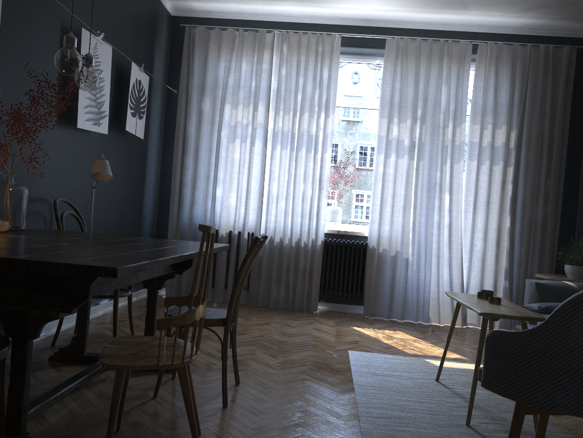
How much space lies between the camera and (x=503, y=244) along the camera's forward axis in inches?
192

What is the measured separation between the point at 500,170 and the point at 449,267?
1076mm

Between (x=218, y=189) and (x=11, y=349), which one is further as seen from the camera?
(x=218, y=189)

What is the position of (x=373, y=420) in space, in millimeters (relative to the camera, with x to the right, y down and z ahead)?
(379, 894, 2342)

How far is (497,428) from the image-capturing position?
2.36 meters

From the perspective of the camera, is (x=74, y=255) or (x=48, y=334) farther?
(x=48, y=334)

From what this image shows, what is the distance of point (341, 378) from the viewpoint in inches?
116

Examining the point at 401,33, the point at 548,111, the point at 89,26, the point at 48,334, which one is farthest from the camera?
the point at 401,33

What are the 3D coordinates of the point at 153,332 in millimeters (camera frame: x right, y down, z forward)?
(-771, 586, 2817)

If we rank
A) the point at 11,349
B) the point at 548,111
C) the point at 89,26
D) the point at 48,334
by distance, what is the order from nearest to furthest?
the point at 11,349 < the point at 48,334 < the point at 89,26 < the point at 548,111

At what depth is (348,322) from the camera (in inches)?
184

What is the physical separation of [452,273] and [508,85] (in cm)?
191

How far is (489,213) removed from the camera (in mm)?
4901

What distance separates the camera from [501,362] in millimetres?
1726

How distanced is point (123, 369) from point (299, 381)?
4.50 feet

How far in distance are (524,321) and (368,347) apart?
4.94 feet

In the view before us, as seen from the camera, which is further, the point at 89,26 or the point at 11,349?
the point at 89,26

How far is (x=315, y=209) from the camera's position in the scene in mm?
5077

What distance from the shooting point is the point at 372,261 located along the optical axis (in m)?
5.03

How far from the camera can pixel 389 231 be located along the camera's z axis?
16.4ft

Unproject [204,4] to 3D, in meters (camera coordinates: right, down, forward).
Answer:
(-0.88, -2.25, 5.10)

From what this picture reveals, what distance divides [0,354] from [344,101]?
14.8ft

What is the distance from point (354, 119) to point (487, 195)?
158 cm
